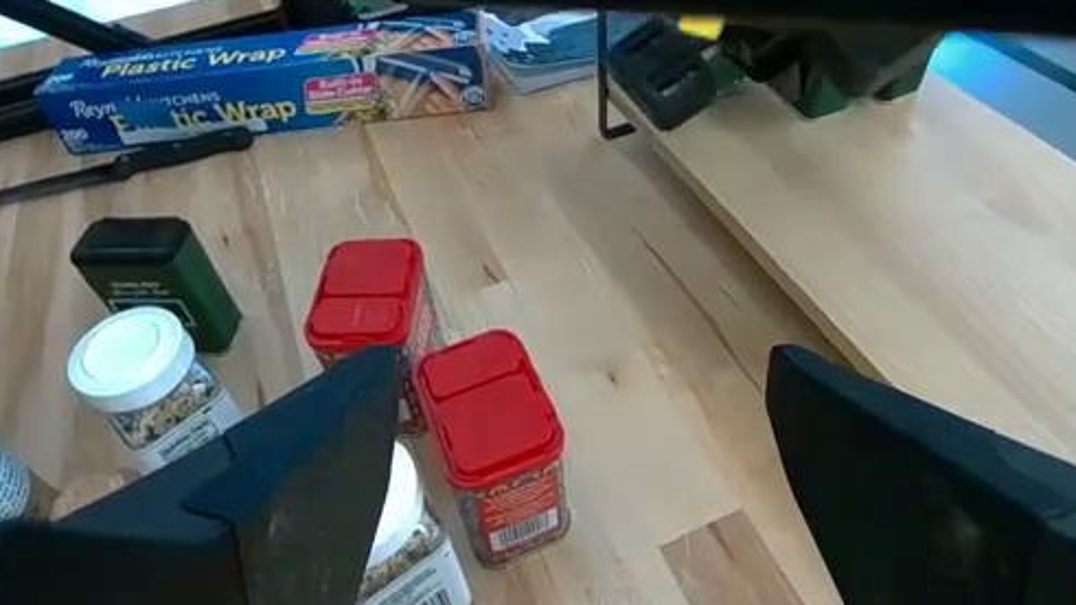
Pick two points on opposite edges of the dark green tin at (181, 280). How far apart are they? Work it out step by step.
Real size ≈ 9.1 cm
Opposite edges: (83, 234), (240, 309)
Size in the image = √((240 - 83)² + (309 - 234)²) = 174 px
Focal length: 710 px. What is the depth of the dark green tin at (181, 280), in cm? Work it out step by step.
Distance = focal length · real size / size in the image = 710 · 9.1 / 174 = 37.1 cm
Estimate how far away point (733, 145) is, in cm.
44.0
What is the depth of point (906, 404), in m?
0.083
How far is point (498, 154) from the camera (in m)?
0.524
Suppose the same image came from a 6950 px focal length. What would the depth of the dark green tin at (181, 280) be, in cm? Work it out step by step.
Distance = focal length · real size / size in the image = 6950 · 9.1 / 174 = 363.5 cm
